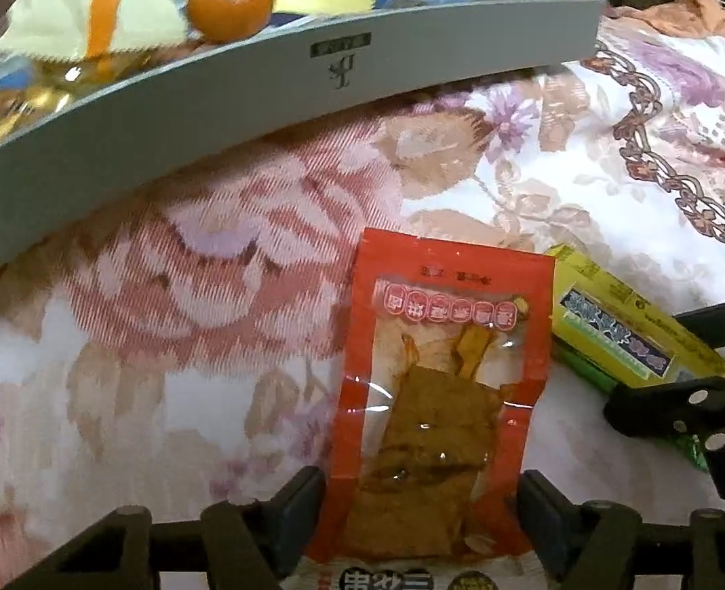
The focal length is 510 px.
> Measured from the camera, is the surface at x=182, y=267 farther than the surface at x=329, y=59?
Yes.
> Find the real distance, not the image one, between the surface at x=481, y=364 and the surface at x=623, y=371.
Around 57 mm, point to point.
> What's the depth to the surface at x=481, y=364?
I'd estimate 164 mm.
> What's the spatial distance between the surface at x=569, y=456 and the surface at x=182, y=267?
155 mm or so.
